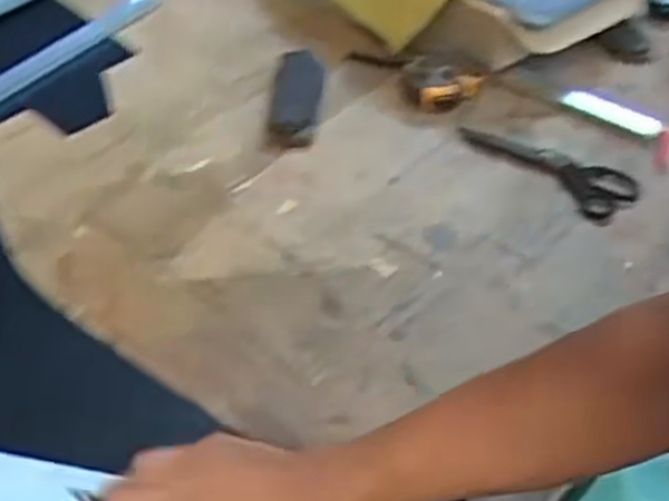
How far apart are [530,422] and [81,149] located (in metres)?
0.664

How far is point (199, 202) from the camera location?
3.047 ft

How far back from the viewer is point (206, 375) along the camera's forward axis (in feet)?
2.543

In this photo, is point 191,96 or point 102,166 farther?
point 191,96

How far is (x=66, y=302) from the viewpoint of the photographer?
0.807m

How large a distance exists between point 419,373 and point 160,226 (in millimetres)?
314

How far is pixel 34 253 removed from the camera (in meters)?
0.864

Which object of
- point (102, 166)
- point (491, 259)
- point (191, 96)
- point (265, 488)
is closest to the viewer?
point (265, 488)

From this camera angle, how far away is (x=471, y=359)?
2.571 feet

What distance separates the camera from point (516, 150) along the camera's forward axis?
3.195 ft

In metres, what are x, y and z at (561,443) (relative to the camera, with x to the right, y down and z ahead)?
(0.126, 0.108, 0.489)

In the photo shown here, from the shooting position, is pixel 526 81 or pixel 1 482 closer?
pixel 1 482

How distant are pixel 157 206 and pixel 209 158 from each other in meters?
0.083

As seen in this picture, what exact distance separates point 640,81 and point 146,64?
23.44 inches

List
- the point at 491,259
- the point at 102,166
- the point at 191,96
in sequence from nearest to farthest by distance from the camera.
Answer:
the point at 491,259, the point at 102,166, the point at 191,96

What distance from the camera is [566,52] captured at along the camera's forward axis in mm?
1022

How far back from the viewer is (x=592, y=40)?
1034 mm

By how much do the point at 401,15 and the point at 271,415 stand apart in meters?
0.574

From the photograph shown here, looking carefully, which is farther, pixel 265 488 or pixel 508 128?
pixel 508 128

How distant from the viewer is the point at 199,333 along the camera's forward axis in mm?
807

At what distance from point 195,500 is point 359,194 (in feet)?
1.523

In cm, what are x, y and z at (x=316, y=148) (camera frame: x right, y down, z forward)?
(-2.1, -11.5, 98.5)

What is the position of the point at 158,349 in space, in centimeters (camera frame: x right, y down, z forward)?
(-16.0, 9.0, 78.5)
